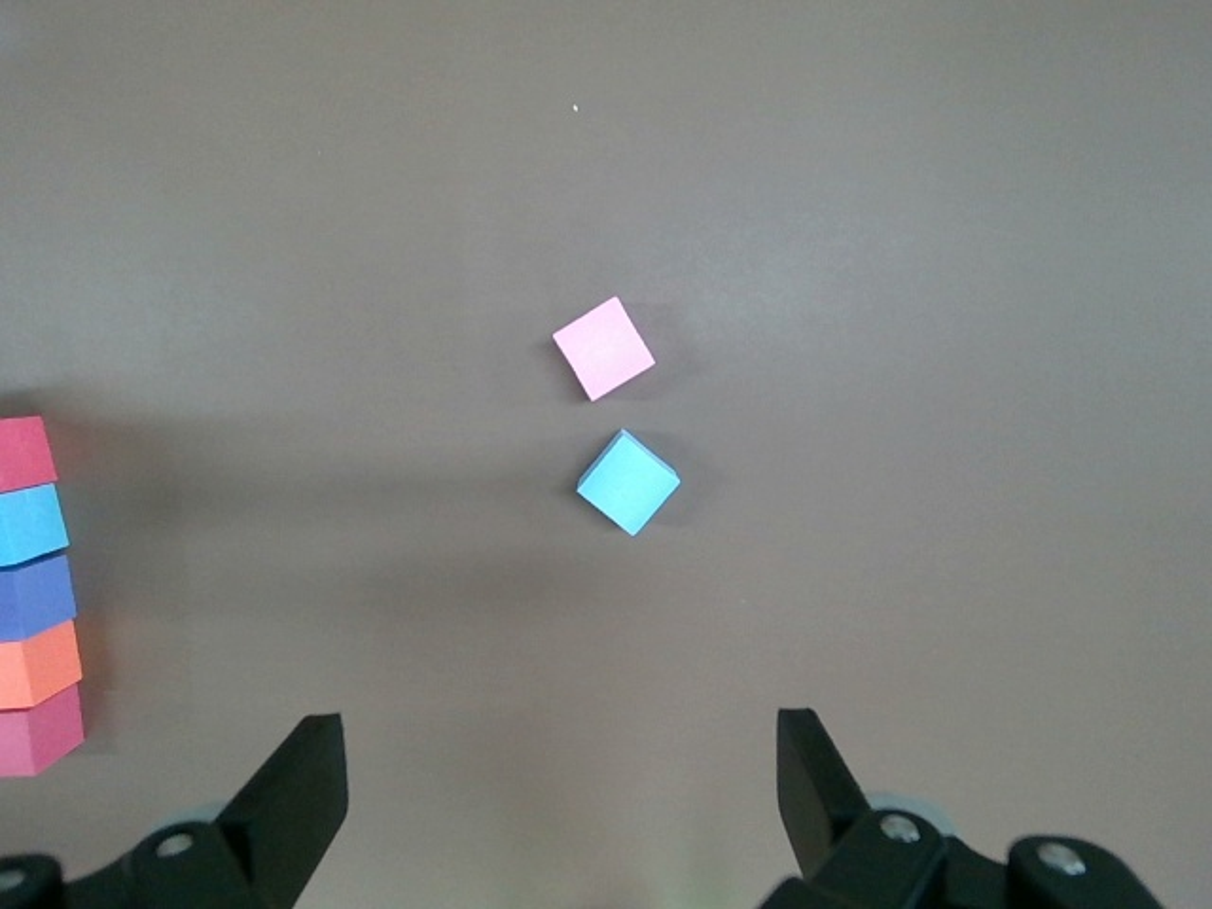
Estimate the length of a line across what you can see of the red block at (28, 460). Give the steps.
Physical span ≈ 6.1 cm
Edge pixels: (28, 417), (28, 487)
Span in the image = 487 - 417 = 70 px
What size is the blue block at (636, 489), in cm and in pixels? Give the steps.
Physical span ≈ 6.3 cm
Edge pixels: (599, 458), (658, 508)
Span in the image = √((658 - 599)² + (508 - 458)²) = 77 px
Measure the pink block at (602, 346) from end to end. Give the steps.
Physical span ≈ 6.1 cm
Edge pixels: (583, 314), (623, 381)
Span in the image = √((623 - 583)² + (381 - 314)²) = 78 px
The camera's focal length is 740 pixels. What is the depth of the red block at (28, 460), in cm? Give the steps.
Distance from the camera = focal length · physical span / span in the image = 740 · 6.1 / 70 = 64.5 cm
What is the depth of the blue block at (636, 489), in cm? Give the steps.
Distance from the camera = focal length · physical span / span in the image = 740 · 6.3 / 77 = 60.5 cm
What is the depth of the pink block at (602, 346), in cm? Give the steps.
Distance from the camera = focal length · physical span / span in the image = 740 · 6.1 / 78 = 57.9 cm
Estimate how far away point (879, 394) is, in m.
0.636
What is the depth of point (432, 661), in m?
0.677
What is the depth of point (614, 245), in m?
0.623
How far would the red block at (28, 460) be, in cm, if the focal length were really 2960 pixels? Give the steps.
Distance from the camera = focal length · physical span / span in the image = 2960 · 6.1 / 70 = 257.9 cm
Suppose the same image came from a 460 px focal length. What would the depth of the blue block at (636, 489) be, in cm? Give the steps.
Distance from the camera = focal length · physical span / span in the image = 460 · 6.3 / 77 = 37.6 cm
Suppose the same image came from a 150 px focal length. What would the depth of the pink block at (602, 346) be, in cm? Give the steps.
Distance from the camera = focal length · physical span / span in the image = 150 · 6.1 / 78 = 11.7 cm
